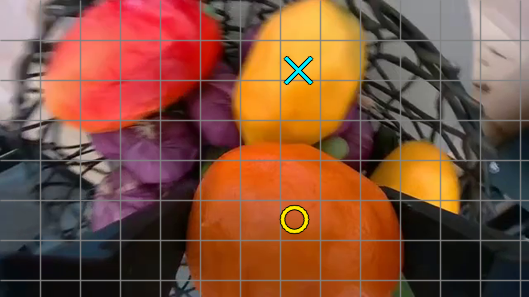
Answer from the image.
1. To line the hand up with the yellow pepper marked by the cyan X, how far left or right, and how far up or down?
0.2 in right, 1.9 in up
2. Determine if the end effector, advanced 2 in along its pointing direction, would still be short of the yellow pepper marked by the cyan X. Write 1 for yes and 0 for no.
0
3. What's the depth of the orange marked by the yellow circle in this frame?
3.0 in
